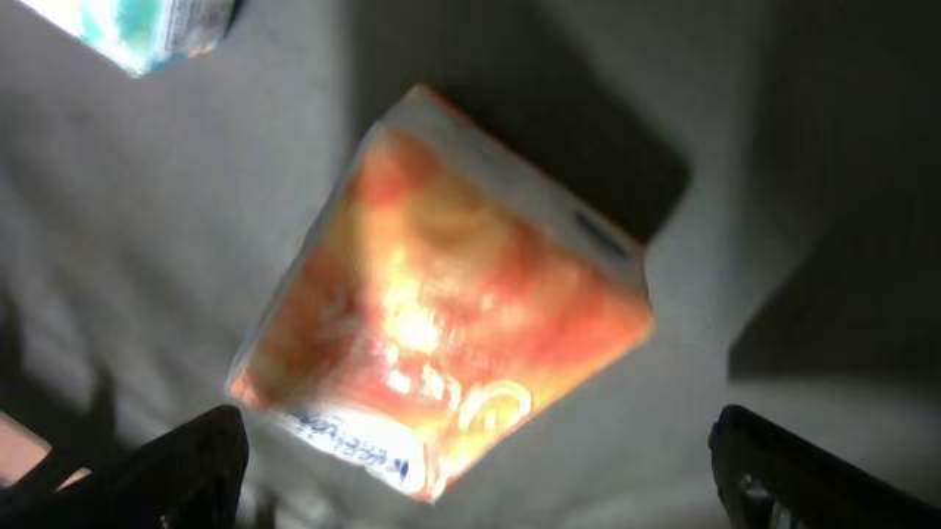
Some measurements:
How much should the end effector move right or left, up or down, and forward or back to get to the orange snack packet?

left by 1 millimeter, then up by 36 millimeters, then back by 10 millimeters

